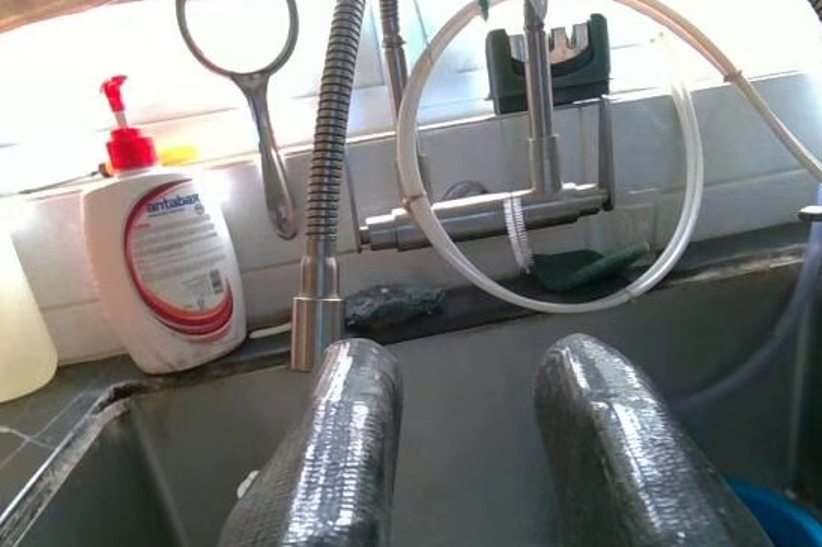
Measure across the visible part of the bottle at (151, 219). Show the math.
Physical span ≈ 19.3 cm
Opposite edges: (111, 79), (193, 366)
Apparent span = √((193 - 111)² + (366 - 79)²) = 298 px
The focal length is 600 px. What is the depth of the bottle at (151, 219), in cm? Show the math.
Distance from the camera = focal length × physical span / apparent span = 600 × 19.3 / 298 = 38.9 cm
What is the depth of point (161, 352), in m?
0.41
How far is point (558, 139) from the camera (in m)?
0.43
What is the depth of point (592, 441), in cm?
7.4
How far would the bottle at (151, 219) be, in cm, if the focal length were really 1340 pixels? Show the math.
Distance from the camera = focal length × physical span / apparent span = 1340 × 19.3 / 298 = 86.8 cm
